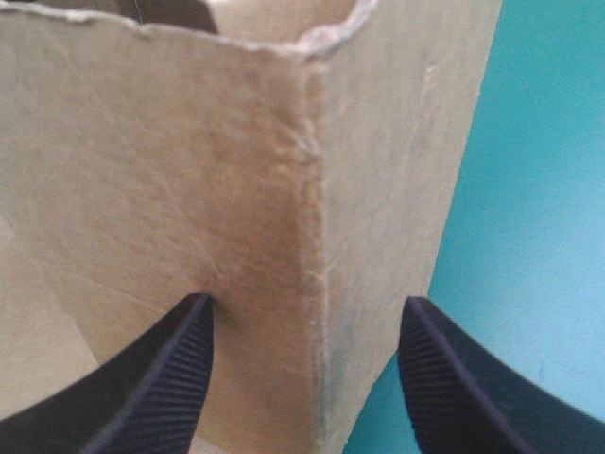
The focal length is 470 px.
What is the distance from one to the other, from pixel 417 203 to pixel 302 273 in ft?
0.221

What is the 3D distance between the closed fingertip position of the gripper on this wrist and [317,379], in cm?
1.4

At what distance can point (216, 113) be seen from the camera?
0.258ft

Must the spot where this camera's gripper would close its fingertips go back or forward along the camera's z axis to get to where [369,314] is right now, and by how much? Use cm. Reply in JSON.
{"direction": "forward", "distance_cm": 2.5}

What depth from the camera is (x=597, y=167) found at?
0.250m

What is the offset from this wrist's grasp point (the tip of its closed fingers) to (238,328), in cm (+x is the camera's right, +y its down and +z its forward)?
(-1.8, 0.1, 0.2)

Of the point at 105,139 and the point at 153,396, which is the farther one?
the point at 105,139

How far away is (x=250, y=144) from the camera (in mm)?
79

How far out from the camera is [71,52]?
8.6 cm

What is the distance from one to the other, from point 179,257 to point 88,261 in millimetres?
50

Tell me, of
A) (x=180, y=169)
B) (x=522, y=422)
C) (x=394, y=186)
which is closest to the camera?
(x=522, y=422)

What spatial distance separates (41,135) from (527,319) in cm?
21.6

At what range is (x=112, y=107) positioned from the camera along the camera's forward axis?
3.59 inches

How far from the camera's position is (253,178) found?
8.4 cm

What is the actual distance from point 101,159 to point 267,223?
43 mm

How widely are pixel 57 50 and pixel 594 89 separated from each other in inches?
11.28

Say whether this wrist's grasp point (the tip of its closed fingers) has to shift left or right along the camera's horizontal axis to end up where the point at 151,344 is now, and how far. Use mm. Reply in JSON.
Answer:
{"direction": "left", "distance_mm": 30}

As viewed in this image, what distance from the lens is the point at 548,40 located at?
0.985 feet

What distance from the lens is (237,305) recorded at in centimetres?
11.6

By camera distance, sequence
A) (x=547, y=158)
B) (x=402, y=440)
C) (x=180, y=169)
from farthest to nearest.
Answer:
(x=547, y=158) → (x=402, y=440) → (x=180, y=169)

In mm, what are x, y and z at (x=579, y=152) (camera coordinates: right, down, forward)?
(151, -29, 257)

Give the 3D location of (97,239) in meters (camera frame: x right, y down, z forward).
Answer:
(-0.058, 0.010, 0.134)

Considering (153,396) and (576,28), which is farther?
(576,28)

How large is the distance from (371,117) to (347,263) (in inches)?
1.39

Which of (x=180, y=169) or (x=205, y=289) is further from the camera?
(x=205, y=289)

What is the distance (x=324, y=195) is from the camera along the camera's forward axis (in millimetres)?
82

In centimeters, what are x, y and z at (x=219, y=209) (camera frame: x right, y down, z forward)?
(-1.7, 0.1, 9.5)
